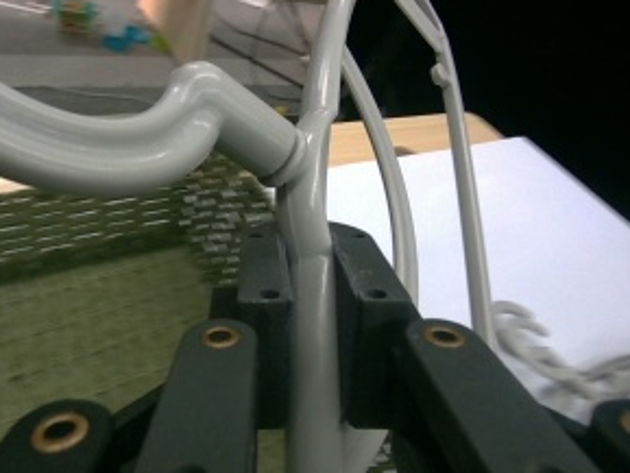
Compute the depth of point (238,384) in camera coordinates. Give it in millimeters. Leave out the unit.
61
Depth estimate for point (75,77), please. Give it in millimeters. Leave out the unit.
1543
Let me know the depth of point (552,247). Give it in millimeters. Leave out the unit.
589
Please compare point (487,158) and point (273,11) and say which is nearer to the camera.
point (487,158)
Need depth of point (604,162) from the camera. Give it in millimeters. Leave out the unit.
1111
